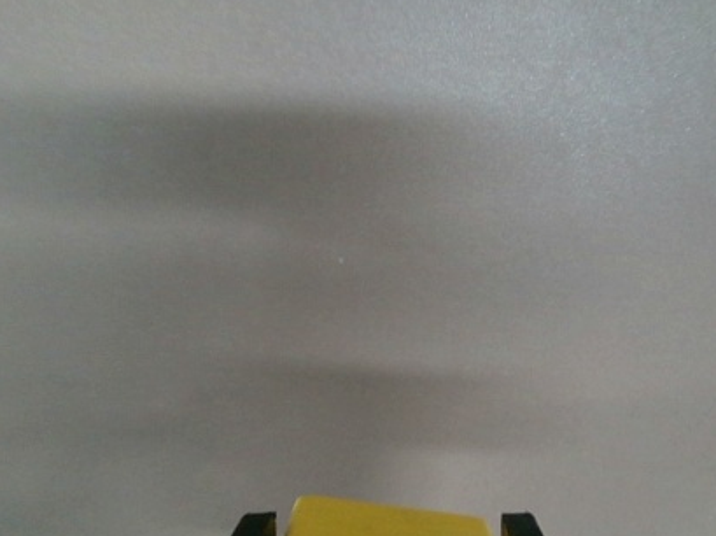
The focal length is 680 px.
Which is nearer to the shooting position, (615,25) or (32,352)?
(615,25)

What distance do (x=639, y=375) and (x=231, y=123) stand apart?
0.519ft

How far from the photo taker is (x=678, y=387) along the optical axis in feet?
0.733

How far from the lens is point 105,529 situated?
25.3 centimetres

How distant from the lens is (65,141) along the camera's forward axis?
221mm

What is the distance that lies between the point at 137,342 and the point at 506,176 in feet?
0.440

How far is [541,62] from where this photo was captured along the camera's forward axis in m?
0.203

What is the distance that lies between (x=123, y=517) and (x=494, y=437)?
13.8 cm

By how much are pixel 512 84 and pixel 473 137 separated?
2.0 centimetres

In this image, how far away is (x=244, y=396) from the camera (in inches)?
9.33

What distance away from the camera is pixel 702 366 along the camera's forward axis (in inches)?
8.70

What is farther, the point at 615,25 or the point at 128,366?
the point at 128,366

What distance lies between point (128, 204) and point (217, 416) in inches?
3.02

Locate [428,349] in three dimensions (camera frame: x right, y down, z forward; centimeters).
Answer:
(2.4, 2.8, 22.7)

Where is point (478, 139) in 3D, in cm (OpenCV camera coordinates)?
(3.8, -4.0, 21.0)

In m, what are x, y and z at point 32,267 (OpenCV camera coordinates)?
(-0.105, 0.000, 0.232)

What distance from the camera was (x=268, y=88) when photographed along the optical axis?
212 millimetres

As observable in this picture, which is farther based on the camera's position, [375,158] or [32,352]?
[32,352]

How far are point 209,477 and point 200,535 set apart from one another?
25 mm

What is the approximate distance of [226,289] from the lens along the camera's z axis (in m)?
0.228

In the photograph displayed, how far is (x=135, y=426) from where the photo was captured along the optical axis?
243mm
